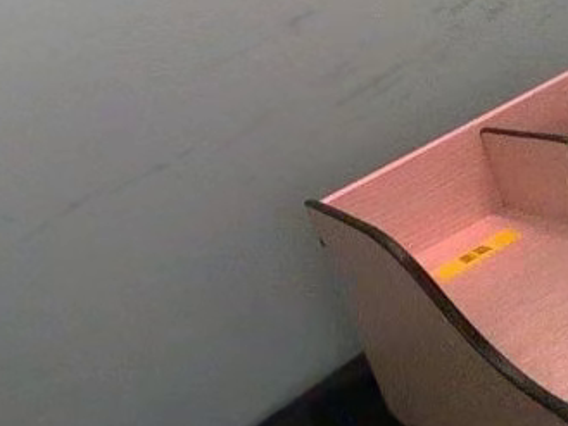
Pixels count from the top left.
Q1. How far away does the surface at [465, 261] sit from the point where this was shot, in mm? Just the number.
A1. 444

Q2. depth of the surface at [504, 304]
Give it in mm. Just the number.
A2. 403

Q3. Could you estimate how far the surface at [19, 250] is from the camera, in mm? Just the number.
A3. 414

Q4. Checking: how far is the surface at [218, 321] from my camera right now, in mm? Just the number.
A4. 483

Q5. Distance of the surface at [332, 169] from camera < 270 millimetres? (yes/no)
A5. No

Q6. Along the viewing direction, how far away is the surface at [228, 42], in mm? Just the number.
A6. 439

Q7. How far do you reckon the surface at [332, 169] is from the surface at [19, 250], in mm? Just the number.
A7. 220

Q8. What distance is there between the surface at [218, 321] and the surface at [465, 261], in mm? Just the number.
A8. 171

